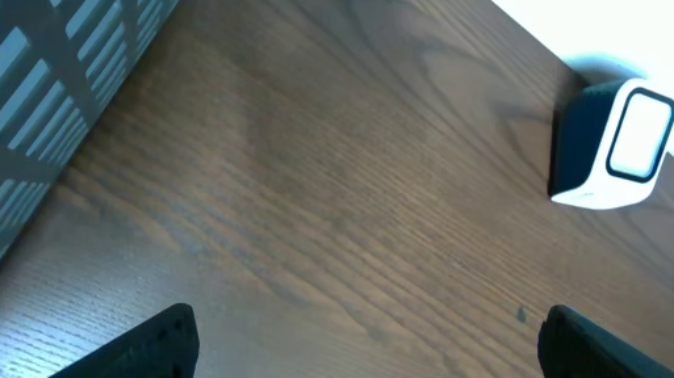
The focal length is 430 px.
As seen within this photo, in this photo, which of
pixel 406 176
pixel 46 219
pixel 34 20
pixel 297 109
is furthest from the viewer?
pixel 406 176

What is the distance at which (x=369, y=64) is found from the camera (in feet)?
1.223

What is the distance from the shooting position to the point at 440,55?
0.400 metres

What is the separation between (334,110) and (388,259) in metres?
0.134

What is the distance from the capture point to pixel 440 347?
379 mm

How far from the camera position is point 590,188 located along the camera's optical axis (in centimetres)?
38.7

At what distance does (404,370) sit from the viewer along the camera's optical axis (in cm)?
36.5

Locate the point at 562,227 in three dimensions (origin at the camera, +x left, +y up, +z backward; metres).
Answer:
(-0.241, -0.041, -0.439)

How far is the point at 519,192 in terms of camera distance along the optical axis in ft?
1.384

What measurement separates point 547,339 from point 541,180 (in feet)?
1.263

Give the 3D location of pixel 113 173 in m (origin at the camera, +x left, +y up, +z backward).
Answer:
(0.151, 0.010, -0.300)

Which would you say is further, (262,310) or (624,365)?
(262,310)

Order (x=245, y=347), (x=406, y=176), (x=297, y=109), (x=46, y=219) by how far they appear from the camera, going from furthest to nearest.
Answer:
1. (x=406, y=176)
2. (x=297, y=109)
3. (x=245, y=347)
4. (x=46, y=219)

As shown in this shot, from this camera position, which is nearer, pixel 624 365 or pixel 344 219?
pixel 624 365

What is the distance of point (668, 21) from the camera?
35.7 cm

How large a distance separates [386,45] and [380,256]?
0.188m

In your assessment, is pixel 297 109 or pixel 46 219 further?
pixel 297 109

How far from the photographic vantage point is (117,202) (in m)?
0.299

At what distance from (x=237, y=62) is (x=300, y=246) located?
151 mm

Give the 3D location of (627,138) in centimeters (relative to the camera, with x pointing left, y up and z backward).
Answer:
(-27.1, 4.7, -37.6)

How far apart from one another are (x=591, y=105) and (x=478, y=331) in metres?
0.243

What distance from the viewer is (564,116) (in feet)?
1.434

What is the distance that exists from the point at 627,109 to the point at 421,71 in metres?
0.192
